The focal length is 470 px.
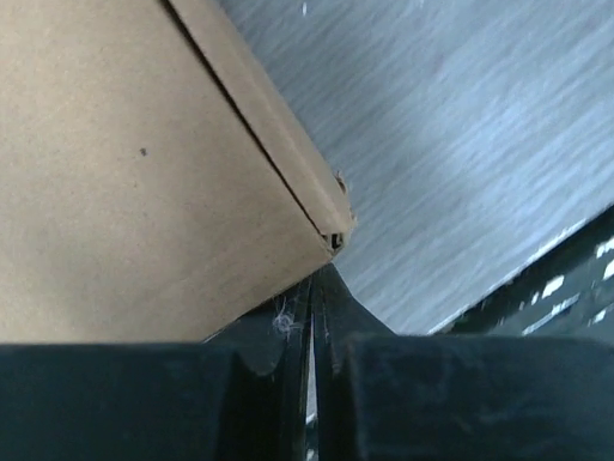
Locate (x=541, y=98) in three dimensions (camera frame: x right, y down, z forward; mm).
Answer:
(71, -40, 139)

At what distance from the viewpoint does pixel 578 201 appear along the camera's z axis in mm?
147

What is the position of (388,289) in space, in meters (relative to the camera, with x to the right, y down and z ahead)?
(0.027, 0.019, 0.156)

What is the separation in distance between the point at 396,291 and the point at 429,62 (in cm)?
7.3

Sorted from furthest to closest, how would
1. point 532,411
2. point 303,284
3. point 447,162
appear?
point 447,162, point 303,284, point 532,411

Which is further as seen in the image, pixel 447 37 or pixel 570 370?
pixel 447 37

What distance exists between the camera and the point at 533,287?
154 millimetres

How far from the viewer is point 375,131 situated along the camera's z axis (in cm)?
14.4

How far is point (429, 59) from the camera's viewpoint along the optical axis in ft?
0.452

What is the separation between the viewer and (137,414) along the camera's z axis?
0.033 metres

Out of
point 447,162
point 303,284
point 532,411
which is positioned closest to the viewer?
point 532,411

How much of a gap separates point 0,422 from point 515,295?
15.2 centimetres

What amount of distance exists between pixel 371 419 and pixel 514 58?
0.135 metres

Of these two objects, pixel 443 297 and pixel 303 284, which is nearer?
pixel 303 284

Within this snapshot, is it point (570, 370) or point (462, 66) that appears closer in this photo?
point (570, 370)

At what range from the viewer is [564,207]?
5.80 inches

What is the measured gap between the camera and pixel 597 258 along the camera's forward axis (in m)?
0.151

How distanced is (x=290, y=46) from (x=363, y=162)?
0.041 m

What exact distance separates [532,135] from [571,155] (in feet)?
0.047

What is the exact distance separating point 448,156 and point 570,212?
0.144ft

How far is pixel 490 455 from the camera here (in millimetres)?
31

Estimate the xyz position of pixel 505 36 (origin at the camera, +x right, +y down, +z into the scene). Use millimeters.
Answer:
(59, -58, 136)

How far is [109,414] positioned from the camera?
0.108 feet
